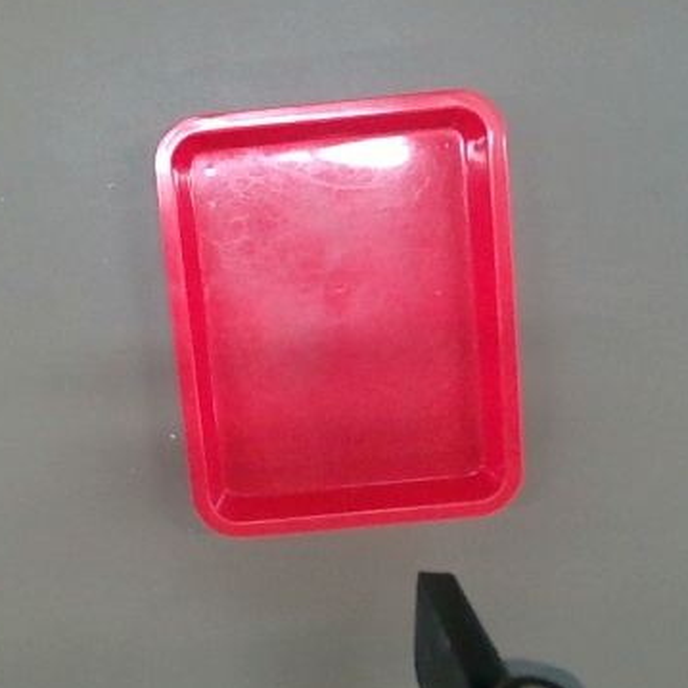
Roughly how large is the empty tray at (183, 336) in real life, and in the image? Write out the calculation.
True size: about 32.9 cm
Opposite edges: (326, 105), (364, 525)
Size in the image = sqrt((364 - 326)^2 + (525 - 105)^2) = 422 px
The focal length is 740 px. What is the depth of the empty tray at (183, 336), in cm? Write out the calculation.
Depth = focal length * true size / size in the image = 740 * 32.9 / 422 = 57.7 cm
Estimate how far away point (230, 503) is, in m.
0.61
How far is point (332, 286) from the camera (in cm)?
59.6
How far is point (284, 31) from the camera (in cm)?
57.0
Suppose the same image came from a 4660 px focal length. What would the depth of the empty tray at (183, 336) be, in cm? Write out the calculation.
Depth = focal length * true size / size in the image = 4660 * 32.9 / 422 = 363.3 cm
